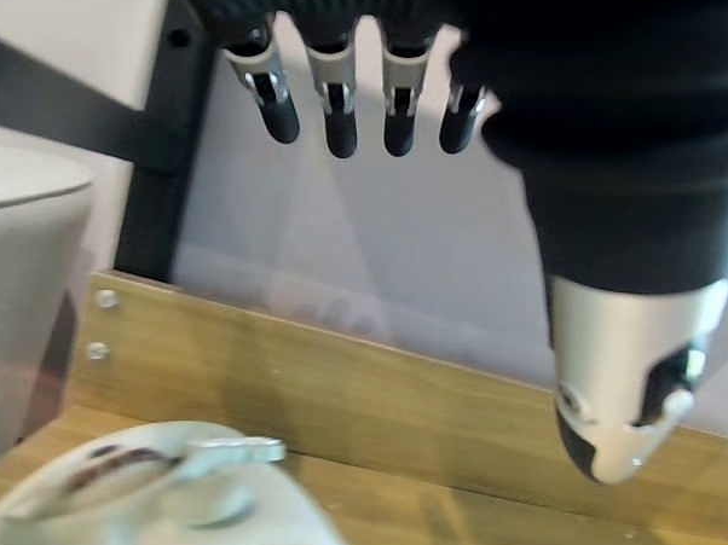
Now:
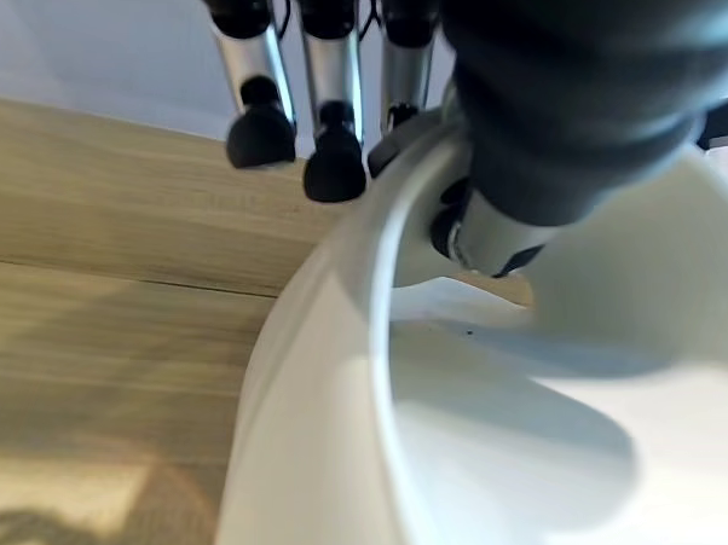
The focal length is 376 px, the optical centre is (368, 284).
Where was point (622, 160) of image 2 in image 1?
on the gripper
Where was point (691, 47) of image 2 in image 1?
on the gripper
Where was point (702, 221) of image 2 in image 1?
out of view
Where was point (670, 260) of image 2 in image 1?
out of view
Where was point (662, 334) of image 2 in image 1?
out of view
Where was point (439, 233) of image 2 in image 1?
on the gripper
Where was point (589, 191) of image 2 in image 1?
on the gripper
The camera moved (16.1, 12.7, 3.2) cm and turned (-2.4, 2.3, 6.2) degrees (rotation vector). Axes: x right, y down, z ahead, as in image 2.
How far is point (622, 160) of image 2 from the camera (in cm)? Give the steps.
In image 1: it moves with the camera, so can't triangulate
Depth by eye ≈ 6.0 cm
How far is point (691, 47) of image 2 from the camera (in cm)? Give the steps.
In image 1: it moves with the camera, so can't triangulate
Depth by eye ≈ 4.5 cm
